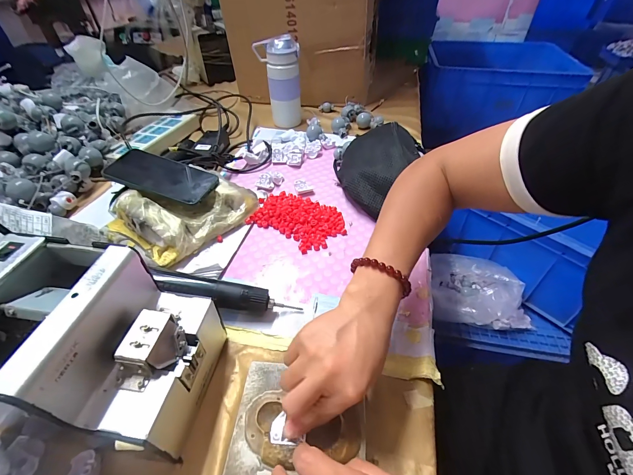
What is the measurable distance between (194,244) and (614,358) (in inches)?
17.53

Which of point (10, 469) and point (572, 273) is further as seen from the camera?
point (572, 273)

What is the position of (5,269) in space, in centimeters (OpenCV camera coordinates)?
(-25.8, 2.7, 25.1)

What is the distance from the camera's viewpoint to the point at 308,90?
0.91 metres

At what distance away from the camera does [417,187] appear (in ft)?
1.07

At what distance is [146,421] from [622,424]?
306mm

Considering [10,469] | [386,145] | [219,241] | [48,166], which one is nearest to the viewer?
[10,469]

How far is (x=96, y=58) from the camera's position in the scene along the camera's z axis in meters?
1.06

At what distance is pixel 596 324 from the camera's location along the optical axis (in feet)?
0.61

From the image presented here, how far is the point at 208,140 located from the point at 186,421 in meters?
0.59

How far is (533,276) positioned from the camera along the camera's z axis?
80.9 centimetres

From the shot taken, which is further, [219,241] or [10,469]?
[219,241]

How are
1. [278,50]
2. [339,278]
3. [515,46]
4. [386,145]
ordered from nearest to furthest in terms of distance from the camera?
[339,278]
[386,145]
[278,50]
[515,46]

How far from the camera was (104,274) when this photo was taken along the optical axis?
247 millimetres

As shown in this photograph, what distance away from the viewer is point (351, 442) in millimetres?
258

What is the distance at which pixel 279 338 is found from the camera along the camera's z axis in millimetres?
355

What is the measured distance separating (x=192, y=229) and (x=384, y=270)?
30.7cm

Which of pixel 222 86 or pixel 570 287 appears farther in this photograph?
pixel 222 86

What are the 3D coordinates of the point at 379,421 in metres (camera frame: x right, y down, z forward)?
(0.062, 0.178, 0.294)

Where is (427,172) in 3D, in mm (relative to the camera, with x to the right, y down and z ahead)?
(123, -72, 335)

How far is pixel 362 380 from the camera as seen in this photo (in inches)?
9.01

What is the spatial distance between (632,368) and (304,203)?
17.06 inches

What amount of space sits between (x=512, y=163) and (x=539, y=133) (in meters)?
0.03
